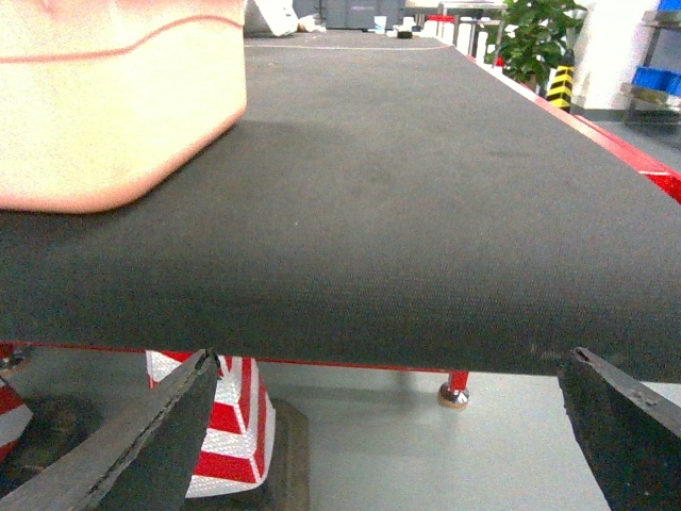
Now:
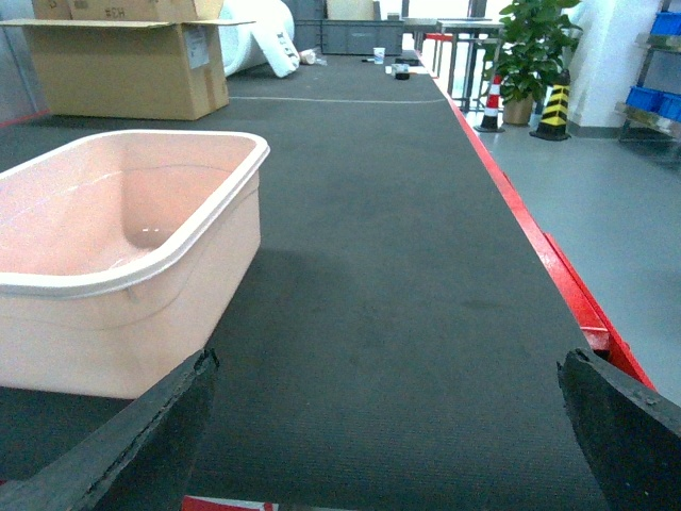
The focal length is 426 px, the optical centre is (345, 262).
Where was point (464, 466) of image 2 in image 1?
[508, 277]
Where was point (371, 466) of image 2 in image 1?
[381, 279]
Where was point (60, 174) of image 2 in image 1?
out of view
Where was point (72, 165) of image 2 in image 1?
out of view
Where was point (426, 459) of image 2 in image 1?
[455, 271]
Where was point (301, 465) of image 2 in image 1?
[284, 279]
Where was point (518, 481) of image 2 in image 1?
[585, 291]
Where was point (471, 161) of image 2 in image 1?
[483, 77]
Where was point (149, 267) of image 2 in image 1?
out of view
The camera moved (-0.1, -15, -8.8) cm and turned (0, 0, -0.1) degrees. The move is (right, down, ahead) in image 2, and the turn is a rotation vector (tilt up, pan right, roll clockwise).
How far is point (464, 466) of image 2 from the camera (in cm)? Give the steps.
Match in image 1: (508, 277)
Lens distortion: small
With the camera's turn undone = (508, 277) rotated by (0, 0, 0.1) degrees = (508, 277)
Parallax in y = 277 − 466 = -189 px
Pixels from centre = 277 − 262 = 15 px
Depth = (focal length × move down − pixels from centre × move ahead) ÷ parallax = (426 × (-15) − 15 × (-8.8)) ÷ (-189) = (-6390 − (-132)) ÷ (-189) = -6258 ÷ (-189) = 33.1 cm
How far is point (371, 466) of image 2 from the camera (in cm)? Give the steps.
Match in image 1: (381, 279)
Lens distortion: small
With the camera's turn undone = (381, 279) rotated by (0, 0, 0.1) degrees = (381, 279)
Parallax in y = 279 − 466 = -187 px
Pixels from centre = 279 − 262 = 17 px
Depth = (focal length × move down − pixels from centre × move ahead) ÷ parallax = (426 × (-15) − 17 × (-8.8)) ÷ (-187) = (-6390 − (-149.6)) ÷ (-187) = -6240.4 ÷ (-187) = 33.4 cm
